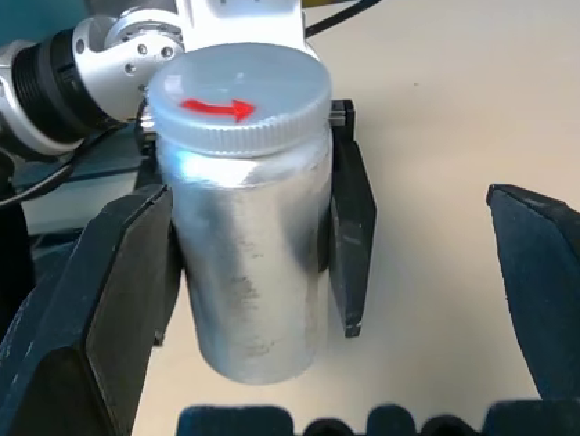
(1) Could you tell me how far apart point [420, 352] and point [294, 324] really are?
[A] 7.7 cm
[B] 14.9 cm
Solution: B
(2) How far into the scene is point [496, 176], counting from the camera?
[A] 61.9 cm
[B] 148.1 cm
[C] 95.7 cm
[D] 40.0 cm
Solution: D
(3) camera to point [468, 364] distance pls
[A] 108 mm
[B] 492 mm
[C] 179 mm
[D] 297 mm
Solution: D
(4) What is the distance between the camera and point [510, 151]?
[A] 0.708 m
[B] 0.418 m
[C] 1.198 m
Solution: B
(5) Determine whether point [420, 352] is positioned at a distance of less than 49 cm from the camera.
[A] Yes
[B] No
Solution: A
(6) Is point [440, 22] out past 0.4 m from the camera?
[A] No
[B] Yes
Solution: B
